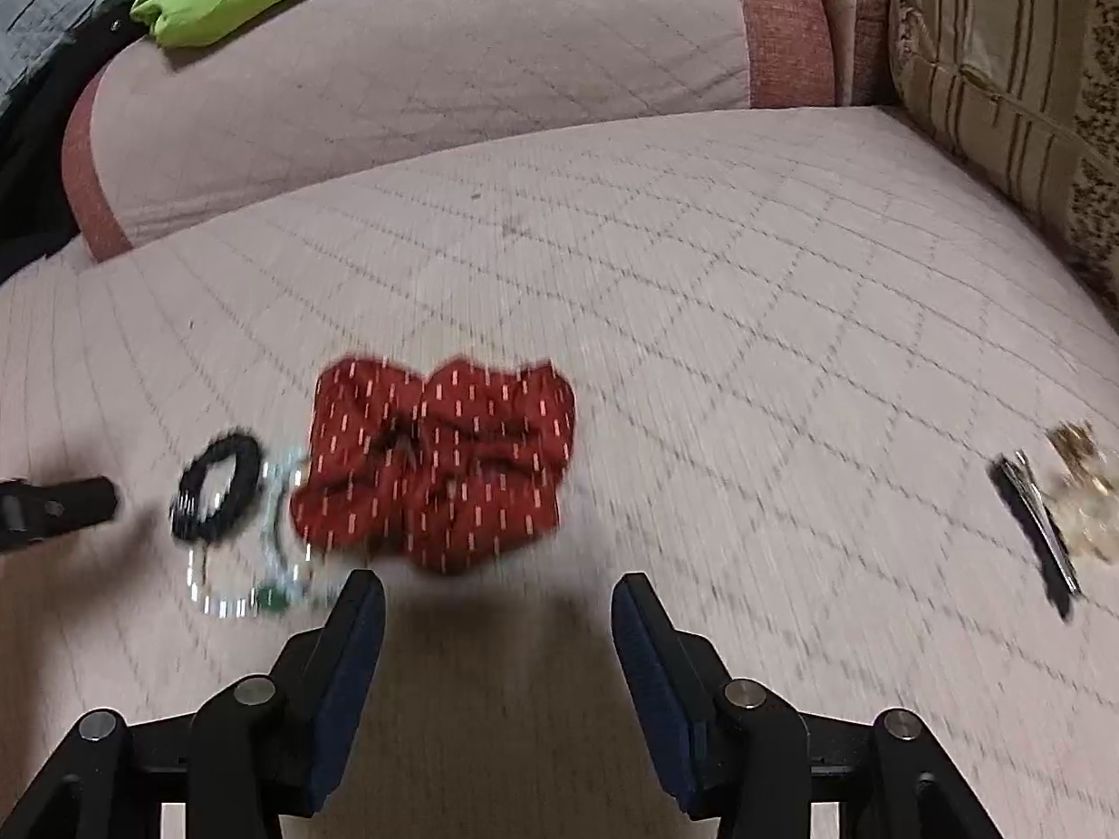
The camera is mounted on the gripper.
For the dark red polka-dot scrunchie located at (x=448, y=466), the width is 8.0 centimetres.
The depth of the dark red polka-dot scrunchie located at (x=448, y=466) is 16.8 centimetres.
